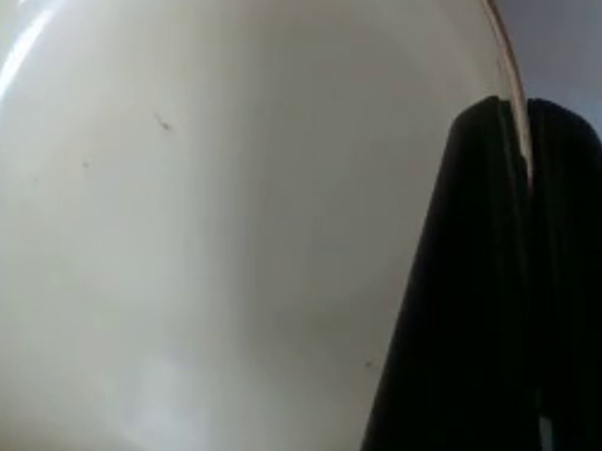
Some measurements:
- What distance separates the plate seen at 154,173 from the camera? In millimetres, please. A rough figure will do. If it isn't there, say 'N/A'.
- approximately 176 millimetres
